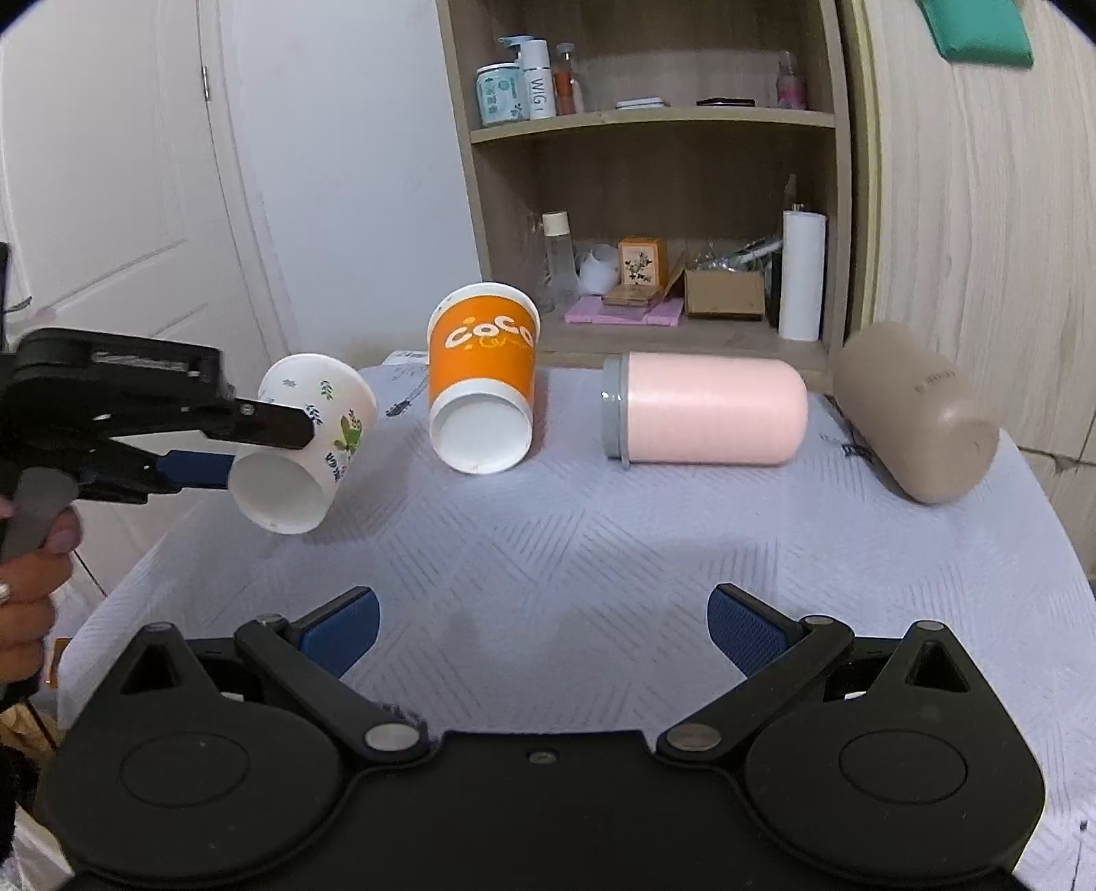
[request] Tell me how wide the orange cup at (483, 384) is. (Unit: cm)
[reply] Around 6.8 cm
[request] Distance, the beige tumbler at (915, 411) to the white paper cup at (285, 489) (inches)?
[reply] Around 12.3 in
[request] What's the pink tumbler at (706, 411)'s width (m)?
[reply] Around 0.061 m
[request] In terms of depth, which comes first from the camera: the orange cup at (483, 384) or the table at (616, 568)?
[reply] The table
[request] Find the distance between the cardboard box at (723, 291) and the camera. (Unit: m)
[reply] Around 0.681 m
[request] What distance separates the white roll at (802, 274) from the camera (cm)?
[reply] Around 57.9 cm
